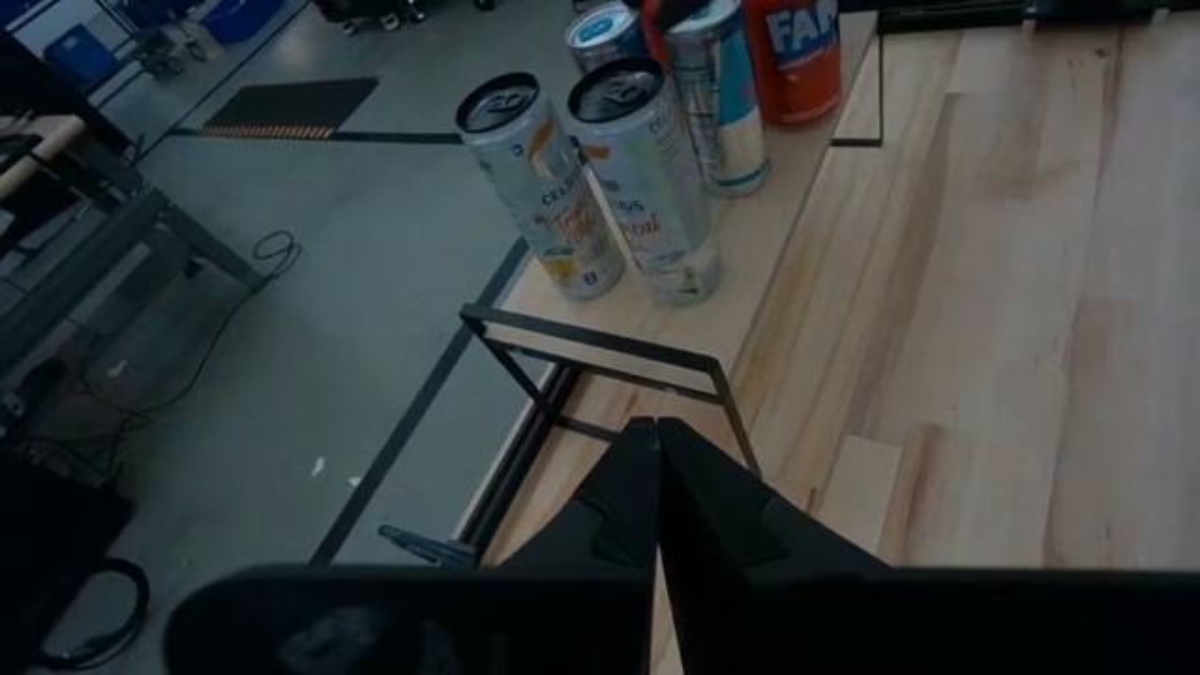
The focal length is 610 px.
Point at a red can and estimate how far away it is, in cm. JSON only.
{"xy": [794, 38], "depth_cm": 41.4}
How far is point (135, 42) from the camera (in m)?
4.375
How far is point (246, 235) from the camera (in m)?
2.800
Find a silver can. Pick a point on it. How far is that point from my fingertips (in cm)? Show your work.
Where the fingertips would meet: pixel (660, 449), depth ~ 11.0 cm
Silver can: pixel (518, 143), depth ~ 34.3 cm
Forward = object depth - fingertip depth = 34.3 - 11.0 = 23.3 cm
Right of the fingertips ~ -5.9 cm
Down from the fingertips ~ -13.2 cm
Total distance = sqrt(forward**2 + right**2 + down**2) = sqrt(23.3**2 + (-5.9)**2 + (-13.2)**2) = 27.4 cm
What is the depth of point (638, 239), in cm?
35.7
